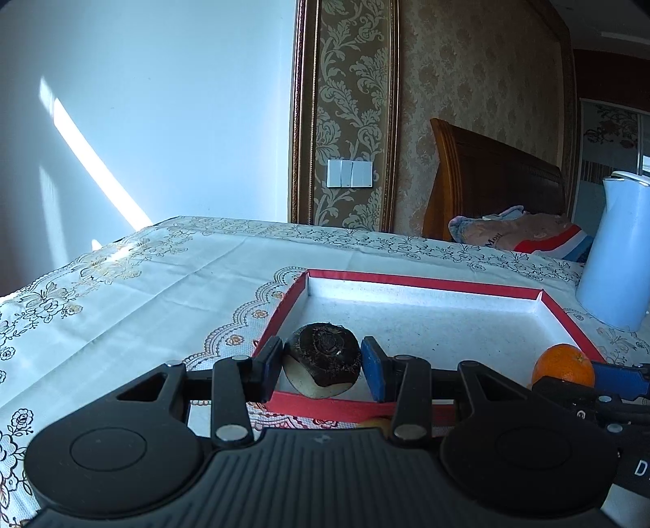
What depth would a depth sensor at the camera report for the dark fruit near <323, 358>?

13.7 cm.

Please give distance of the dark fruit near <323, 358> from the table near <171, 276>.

34.4 cm.

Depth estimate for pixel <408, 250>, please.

55.1 cm.

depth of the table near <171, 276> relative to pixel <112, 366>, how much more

18.0 cm.

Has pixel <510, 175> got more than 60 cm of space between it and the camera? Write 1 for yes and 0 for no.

1

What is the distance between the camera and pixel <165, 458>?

4.7 cm.

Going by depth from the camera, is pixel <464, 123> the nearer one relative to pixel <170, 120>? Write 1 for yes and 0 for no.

0

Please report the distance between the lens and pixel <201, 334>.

28.5 cm.

